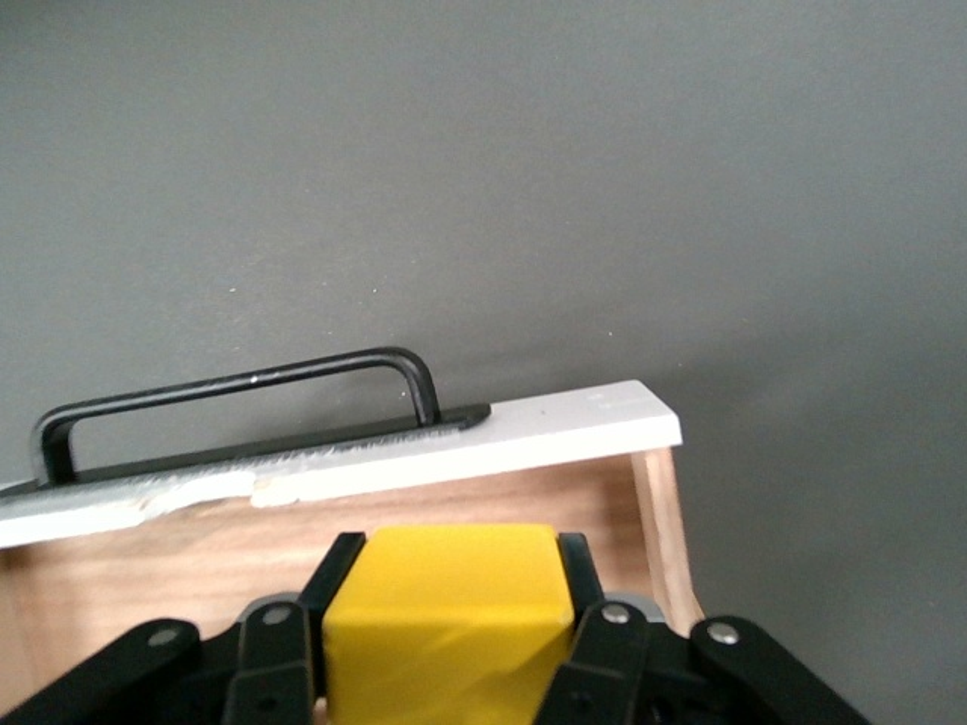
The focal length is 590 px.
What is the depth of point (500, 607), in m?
0.113
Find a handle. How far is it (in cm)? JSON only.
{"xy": [52, 456], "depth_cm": 23.2}
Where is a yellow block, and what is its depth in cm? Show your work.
Pixel: (447, 623)
Edges: (324, 624), (571, 624)
Apparent span = 571 - 324 = 247 px
True span ≈ 4.8 cm
Distance = focal length × true span / apparent span = 590 × 4.8 / 247 = 11.5 cm
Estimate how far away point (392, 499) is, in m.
0.251
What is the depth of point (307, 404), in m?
0.375
